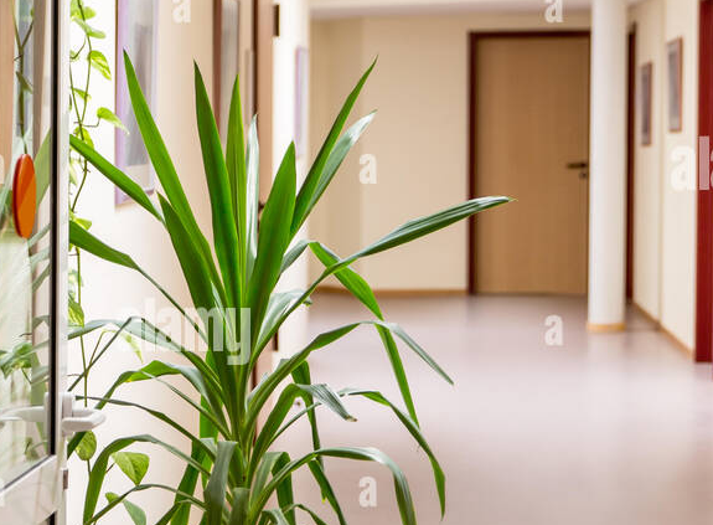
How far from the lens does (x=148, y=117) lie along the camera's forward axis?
274 centimetres

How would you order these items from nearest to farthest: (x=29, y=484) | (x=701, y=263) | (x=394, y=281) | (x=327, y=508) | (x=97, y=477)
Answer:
1. (x=29, y=484)
2. (x=97, y=477)
3. (x=327, y=508)
4. (x=701, y=263)
5. (x=394, y=281)

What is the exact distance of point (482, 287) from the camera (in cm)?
1699

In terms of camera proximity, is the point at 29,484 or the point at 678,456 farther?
the point at 678,456

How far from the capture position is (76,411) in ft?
8.59

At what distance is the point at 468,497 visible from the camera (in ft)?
22.8

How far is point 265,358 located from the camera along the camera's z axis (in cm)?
896

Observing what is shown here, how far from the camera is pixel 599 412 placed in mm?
9230

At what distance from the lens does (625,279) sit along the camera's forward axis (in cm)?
1545

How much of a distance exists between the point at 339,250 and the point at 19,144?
1490 cm

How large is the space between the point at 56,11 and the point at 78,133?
0.80 m

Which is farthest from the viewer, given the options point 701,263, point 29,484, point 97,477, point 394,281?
point 394,281

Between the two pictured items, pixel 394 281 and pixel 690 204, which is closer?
pixel 690 204

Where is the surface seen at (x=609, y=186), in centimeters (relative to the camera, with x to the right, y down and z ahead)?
(199, -59, 1350)

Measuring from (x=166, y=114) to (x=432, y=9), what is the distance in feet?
37.2

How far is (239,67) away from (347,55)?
9.88m

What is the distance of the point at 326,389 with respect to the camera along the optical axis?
8.95 feet

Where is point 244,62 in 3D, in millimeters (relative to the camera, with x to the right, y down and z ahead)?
(-515, -916, 7690)

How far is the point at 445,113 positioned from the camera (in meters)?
16.9

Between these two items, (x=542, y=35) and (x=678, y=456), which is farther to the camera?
(x=542, y=35)

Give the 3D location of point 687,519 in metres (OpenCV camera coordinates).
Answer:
(1.29, 1.01, 6.61)

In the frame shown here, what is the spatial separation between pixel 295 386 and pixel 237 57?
14.9 feet

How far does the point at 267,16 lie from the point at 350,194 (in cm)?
835
